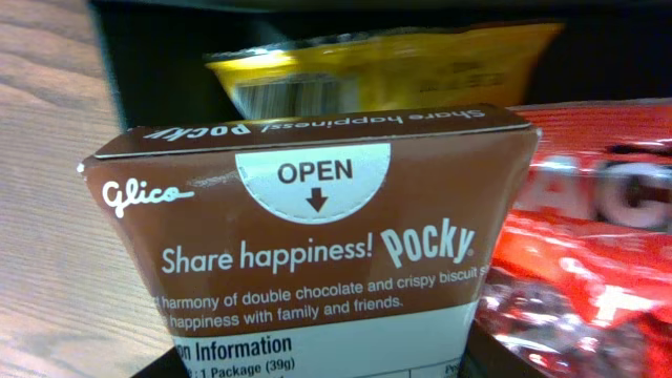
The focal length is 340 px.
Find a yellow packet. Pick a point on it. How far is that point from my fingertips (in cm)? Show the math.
Where the fingertips would meet: at (332, 312), depth ~ 9.5 cm
Yellow packet: at (395, 69), depth ~ 10.6 cm
Ahead = object depth - fingertip depth = 10.6 - 9.5 = 1.1 cm
Right of the fingertips ~ 2.0 cm
Down from the fingertips ~ -7.2 cm
Straight-line distance = sqrt(ahead**2 + right**2 + down**2) = sqrt(1.1**2 + 2.0**2 + (-7.2)**2) = 7.6 cm
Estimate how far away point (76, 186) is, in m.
0.201
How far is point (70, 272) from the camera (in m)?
0.237
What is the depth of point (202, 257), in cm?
5.2
